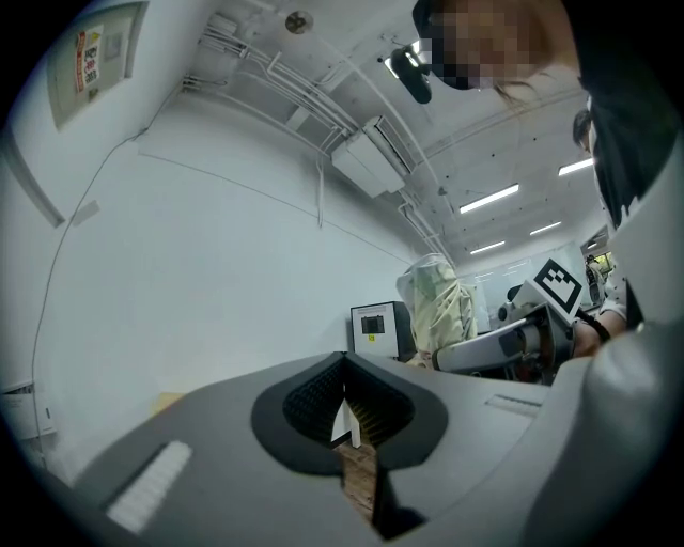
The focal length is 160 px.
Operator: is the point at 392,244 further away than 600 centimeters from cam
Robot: no
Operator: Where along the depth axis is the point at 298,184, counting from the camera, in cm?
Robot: Roughly 149.1 centimeters from the viewpoint.
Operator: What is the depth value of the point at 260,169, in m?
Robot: About 1.201 meters from the camera.
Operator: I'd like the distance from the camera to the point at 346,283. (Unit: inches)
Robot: It's about 63.1 inches away.
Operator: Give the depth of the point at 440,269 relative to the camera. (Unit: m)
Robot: That's 0.173 meters.
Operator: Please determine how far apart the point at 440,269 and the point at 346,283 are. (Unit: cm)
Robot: roughly 143.7 centimeters
